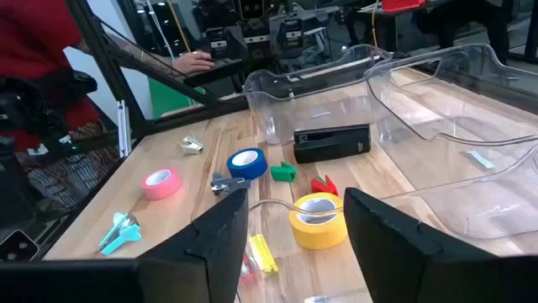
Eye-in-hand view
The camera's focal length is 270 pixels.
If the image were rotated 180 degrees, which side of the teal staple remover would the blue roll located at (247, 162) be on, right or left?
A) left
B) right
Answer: A
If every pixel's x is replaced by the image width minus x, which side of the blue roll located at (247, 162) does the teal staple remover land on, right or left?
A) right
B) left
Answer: A
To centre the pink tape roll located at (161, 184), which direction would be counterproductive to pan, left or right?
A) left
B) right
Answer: B
